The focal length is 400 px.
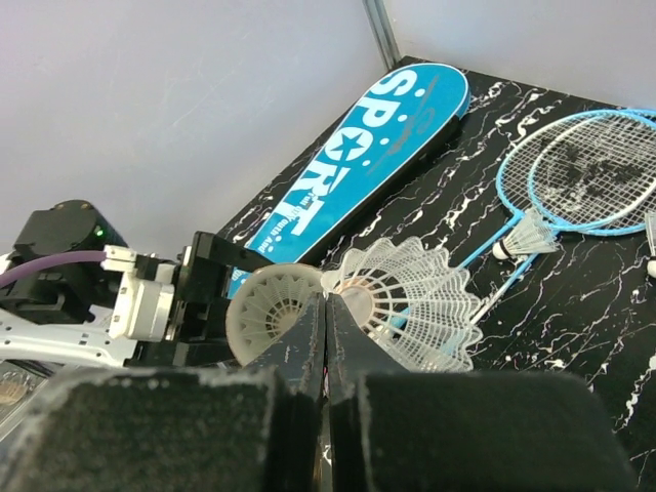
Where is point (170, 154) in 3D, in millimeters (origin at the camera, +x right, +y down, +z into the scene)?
(-310, -185, 769)

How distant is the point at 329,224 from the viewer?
2.353ft

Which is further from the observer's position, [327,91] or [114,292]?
[327,91]

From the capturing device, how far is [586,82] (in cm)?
65.3

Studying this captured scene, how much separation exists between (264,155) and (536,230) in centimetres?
58.9

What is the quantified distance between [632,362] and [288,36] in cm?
77.9

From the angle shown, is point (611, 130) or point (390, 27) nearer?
point (611, 130)

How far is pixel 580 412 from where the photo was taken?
0.03 m

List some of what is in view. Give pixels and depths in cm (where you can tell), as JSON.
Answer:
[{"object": "white shuttlecock", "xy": [410, 297]}, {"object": "teal SPORT bag", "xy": [360, 154], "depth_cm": 79.6}]

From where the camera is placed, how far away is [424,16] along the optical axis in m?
0.81

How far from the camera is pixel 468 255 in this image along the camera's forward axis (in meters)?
0.60

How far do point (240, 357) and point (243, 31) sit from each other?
712 mm

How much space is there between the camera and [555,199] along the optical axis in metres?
0.59

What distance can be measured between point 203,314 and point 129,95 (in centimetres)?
49.8

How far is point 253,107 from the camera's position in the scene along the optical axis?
825 mm

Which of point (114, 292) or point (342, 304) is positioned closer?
point (342, 304)

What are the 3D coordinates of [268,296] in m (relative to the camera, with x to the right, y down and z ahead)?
(-0.035, 0.026, 0.222)

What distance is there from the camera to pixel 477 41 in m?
0.76
